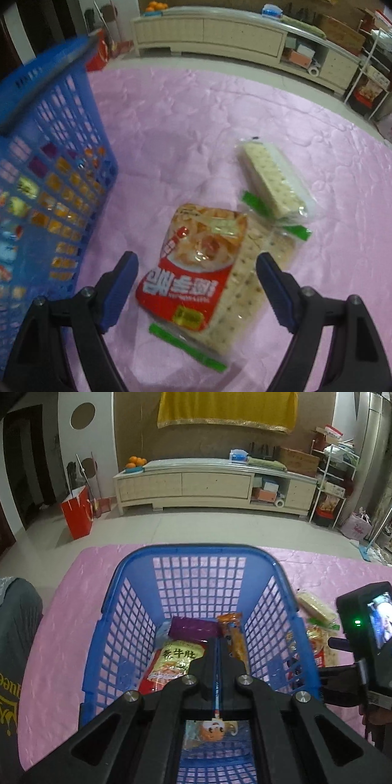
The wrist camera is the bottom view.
please estimate depth for the blue basket at (195,561)
In m, please.
Answer:
around 0.210 meters
please estimate depth for the spot at (277,684)
In m, please.
Answer:
around 0.148 meters
please estimate depth for the spot at (85,598)
In m, please.
Answer:
around 0.315 meters
please estimate depth for the spot at (94,599)
In m, please.
Answer:
around 0.313 meters
please estimate depth for the spot at (239,750)
In m, please.
Answer:
around 0.152 meters
please estimate depth for the spot at (306,623)
In m, please.
Answer:
around 0.266 meters
depth from camera for the spot at (96,702)
In m, please.
Answer:
around 0.103 meters
